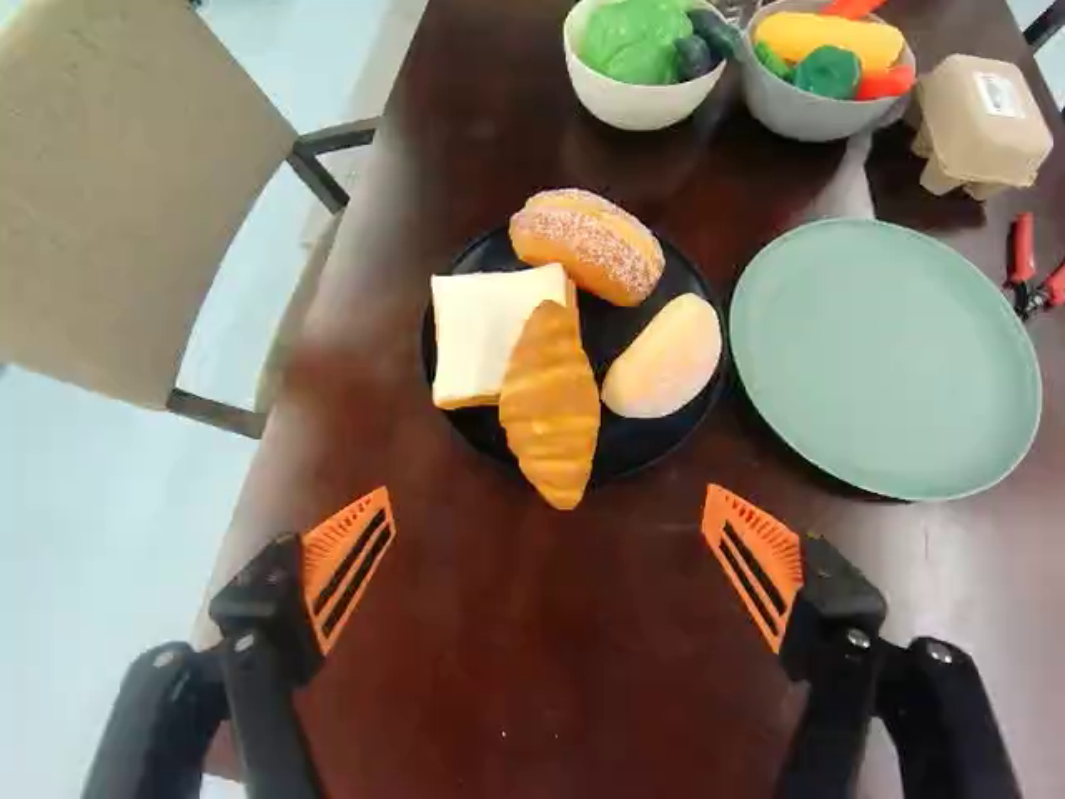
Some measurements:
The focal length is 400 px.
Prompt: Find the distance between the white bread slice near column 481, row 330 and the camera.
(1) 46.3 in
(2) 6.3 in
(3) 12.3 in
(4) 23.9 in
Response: 3

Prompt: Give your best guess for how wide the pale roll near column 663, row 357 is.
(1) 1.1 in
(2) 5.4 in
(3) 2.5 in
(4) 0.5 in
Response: 3

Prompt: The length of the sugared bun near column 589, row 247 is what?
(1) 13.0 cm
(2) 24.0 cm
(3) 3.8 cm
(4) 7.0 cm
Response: 1

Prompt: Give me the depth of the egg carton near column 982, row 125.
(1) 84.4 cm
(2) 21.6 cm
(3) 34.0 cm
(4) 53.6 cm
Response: 3

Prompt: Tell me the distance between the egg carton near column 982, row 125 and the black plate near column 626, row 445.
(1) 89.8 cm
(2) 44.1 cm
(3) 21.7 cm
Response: 2

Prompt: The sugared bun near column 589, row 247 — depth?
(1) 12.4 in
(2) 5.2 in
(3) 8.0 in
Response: 1

